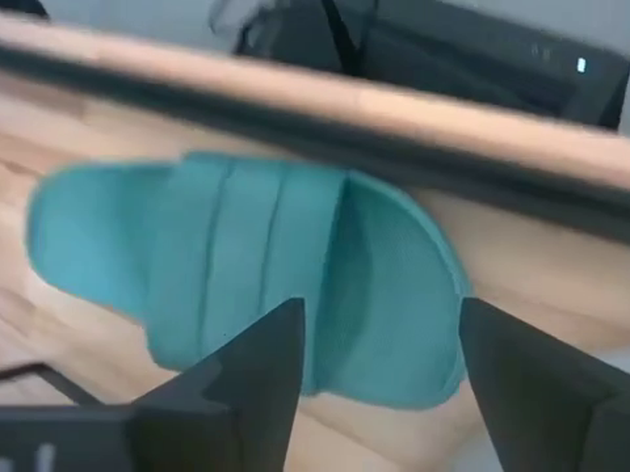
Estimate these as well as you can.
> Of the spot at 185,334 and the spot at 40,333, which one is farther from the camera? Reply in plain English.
The spot at 40,333, by depth.
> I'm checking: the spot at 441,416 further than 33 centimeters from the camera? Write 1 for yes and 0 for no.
0
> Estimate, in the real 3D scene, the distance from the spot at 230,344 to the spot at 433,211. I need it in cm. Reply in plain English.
Straight line: 13.8 centimeters.
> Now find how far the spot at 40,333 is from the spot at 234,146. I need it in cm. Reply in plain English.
Approximately 21.1 centimeters.
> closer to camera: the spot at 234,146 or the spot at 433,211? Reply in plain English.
The spot at 433,211, it seems.
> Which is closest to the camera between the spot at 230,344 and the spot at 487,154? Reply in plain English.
The spot at 230,344 sits closer.
